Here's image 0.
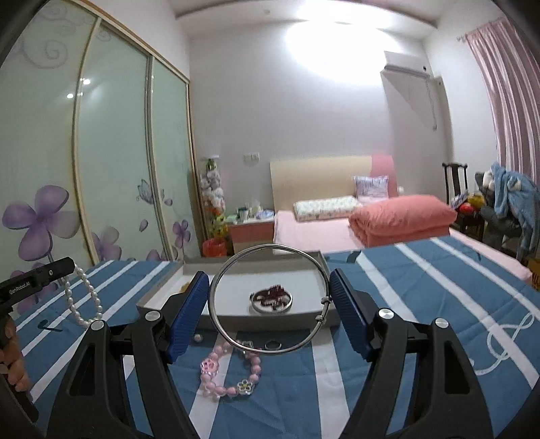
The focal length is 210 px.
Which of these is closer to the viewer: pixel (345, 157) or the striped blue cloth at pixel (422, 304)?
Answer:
The striped blue cloth at pixel (422, 304)
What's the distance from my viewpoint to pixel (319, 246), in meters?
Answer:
1.32 meters
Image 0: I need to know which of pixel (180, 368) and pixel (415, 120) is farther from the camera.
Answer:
Pixel (415, 120)
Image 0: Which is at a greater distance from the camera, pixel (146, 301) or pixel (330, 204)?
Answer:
Pixel (330, 204)
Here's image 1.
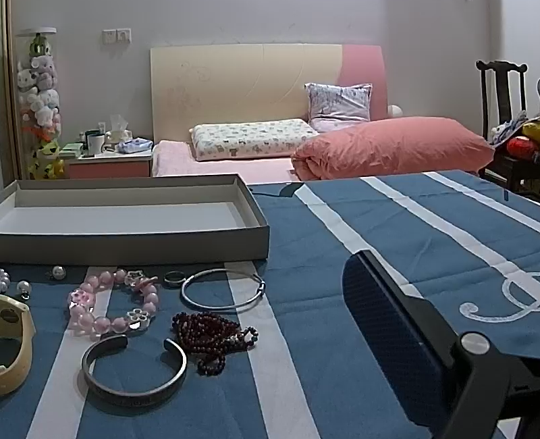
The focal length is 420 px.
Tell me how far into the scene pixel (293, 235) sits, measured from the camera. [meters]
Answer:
0.47 meters
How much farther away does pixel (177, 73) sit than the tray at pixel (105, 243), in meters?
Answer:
1.85 meters
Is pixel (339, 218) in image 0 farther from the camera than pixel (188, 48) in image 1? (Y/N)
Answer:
N
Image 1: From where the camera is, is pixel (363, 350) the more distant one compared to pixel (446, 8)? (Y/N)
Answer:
N
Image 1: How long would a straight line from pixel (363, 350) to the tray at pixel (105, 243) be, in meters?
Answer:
0.25 meters
